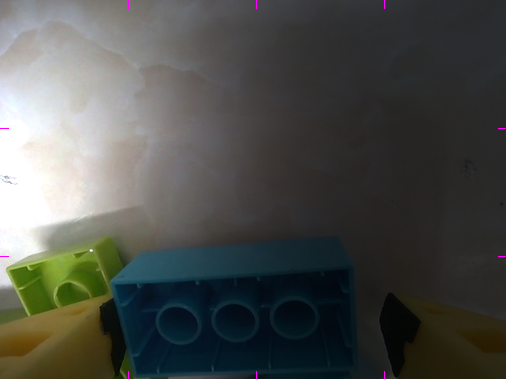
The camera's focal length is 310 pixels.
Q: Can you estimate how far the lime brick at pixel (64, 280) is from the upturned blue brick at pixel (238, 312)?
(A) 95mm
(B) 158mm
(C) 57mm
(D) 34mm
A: C
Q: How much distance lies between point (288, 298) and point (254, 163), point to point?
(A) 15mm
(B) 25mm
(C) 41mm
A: C
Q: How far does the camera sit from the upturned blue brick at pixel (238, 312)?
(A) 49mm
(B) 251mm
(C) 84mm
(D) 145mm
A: C
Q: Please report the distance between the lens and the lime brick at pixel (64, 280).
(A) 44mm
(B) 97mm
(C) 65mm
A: B
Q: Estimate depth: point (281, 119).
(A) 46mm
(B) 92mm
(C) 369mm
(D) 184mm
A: B
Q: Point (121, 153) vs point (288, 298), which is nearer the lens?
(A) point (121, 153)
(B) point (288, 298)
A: B
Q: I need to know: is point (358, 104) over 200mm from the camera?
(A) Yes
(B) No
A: B
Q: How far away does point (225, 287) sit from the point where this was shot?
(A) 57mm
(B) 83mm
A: B
